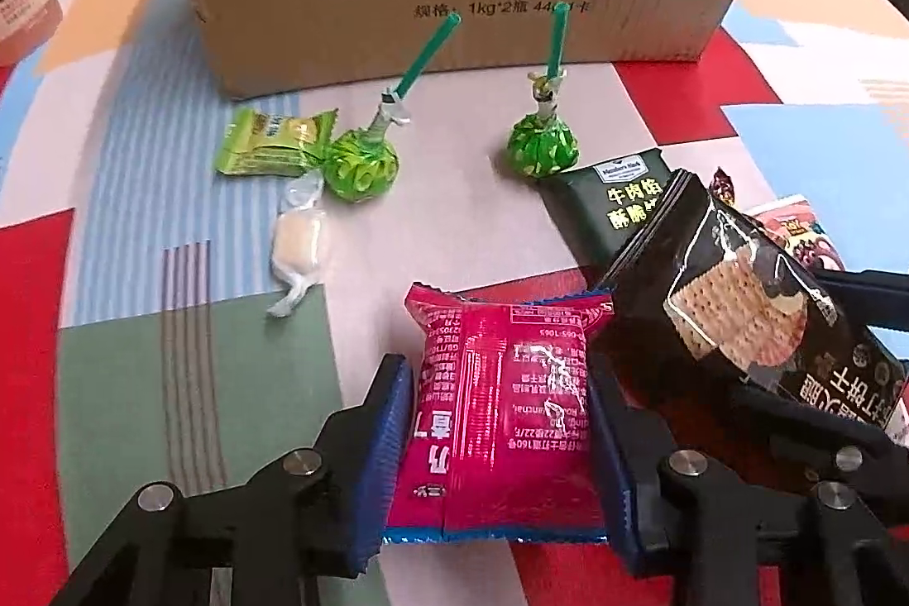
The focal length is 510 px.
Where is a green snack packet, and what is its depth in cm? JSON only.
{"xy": [258, 140], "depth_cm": 17.0}
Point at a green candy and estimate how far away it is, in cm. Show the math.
Position in the image: (543, 145)
Endpoints: (509, 155), (572, 132)
Apparent size = sqrt((572 - 509)**2 + (155 - 132)**2) = 67 px
True size ~ 2.4 cm
Depth = focal length * true size / apparent size = 510 * 2.4 / 67 = 18.3 cm
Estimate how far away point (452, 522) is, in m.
0.091
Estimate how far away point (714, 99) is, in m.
0.225
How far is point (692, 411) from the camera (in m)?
0.136
